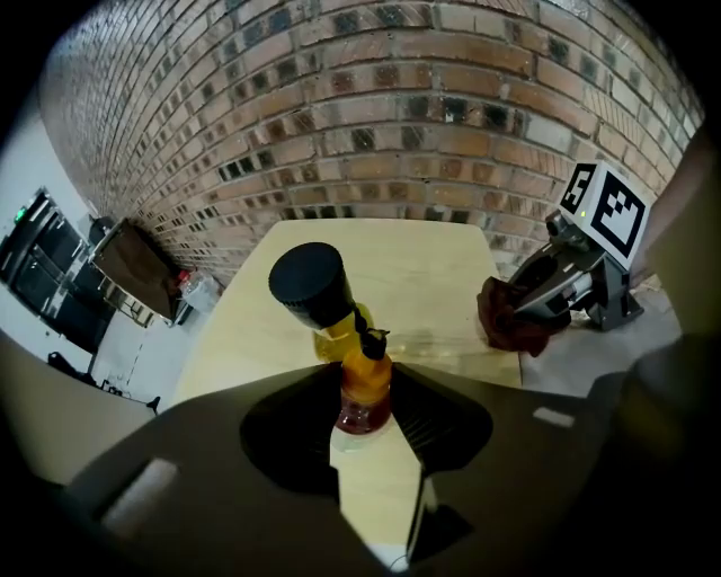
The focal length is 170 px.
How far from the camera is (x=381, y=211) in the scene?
1.406ft

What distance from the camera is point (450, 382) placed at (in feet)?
0.203

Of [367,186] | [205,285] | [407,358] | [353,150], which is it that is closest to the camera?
[407,358]

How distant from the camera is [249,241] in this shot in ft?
2.115

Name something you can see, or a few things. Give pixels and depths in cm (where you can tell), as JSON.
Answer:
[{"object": "black cap", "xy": [306, 282]}, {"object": "cloth", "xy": [510, 321], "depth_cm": 13.7}, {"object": "yellow bottle", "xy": [358, 379], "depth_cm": 9.4}]

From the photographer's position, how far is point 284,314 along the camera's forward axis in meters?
0.296

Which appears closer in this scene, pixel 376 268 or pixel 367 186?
pixel 376 268

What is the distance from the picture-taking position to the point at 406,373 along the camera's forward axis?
80mm

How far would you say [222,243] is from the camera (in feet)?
2.298

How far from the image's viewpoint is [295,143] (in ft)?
1.028

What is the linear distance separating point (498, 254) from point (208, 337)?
31.08 inches

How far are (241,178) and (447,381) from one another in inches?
25.26

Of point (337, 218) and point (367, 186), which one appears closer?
point (367, 186)

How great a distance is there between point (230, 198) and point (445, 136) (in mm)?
663

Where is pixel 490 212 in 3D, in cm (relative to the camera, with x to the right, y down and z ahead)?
(31.9, -17.8, 34.8)

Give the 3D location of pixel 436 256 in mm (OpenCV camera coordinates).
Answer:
(155, -57, 338)

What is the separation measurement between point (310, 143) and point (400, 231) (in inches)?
11.71

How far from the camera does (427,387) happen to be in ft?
0.203
